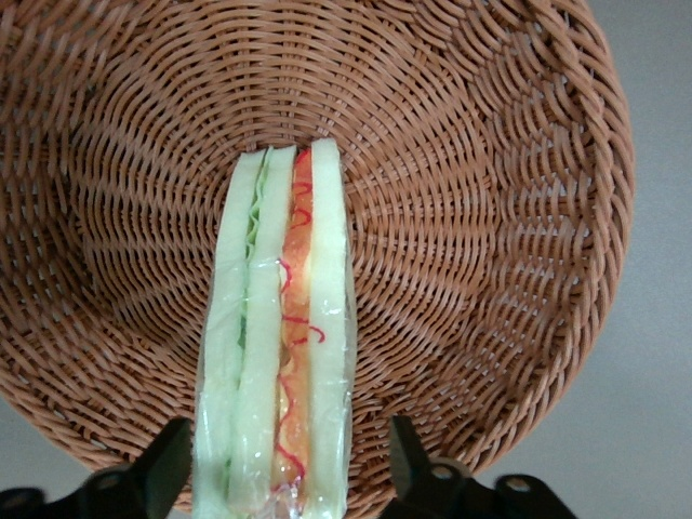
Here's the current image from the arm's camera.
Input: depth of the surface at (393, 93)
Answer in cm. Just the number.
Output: 19.3
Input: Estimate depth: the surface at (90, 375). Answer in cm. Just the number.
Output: 21.6
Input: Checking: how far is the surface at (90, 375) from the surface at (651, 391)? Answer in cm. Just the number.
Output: 32.1
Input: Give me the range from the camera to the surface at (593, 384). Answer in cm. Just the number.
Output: 25.2
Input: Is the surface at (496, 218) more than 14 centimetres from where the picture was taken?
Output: yes
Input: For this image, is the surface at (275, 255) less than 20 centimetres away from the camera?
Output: yes
